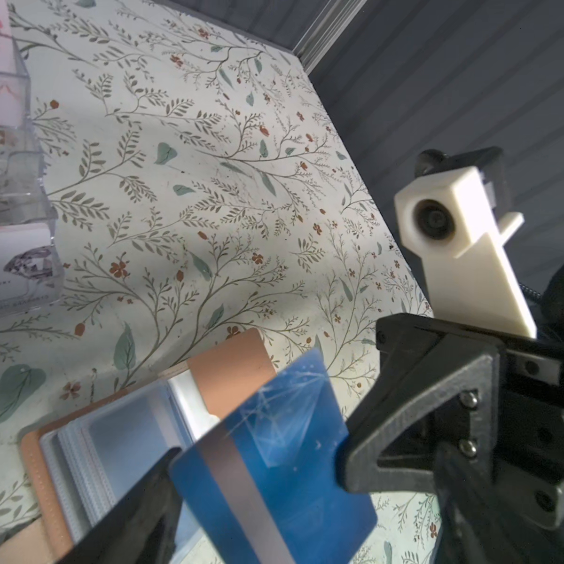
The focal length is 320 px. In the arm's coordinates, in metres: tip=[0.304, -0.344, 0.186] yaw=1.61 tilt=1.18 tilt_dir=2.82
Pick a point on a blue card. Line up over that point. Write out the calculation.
Blue card: at (277, 464)
Going straight down, the gripper lands at: (281, 468)
Gap right in the picture: about -0.001 m
Gap up in the picture: about 0.001 m
Picture right, in the arm's axes = (cos(yaw), sin(yaw)) = (cos(1.61), sin(1.61)) = (-0.039, 0.999)
Picture up, in the arm's axes = (-sin(yaw), cos(yaw)) = (-0.999, -0.039)
Move = gap right * picture right + gap up * picture up = -0.001 * (-0.039, 0.999) + 0.001 * (-0.999, -0.039) = (-0.001, -0.001) m
New position = tip + move = (0.304, -0.344) + (-0.001, -0.001) = (0.303, -0.345) m
Length of the move = sqrt((-0.001)^2 + (-0.001)^2) = 0.001 m
Lined up before moving (within 0.02 m)? 0.001 < 0.02, so yes
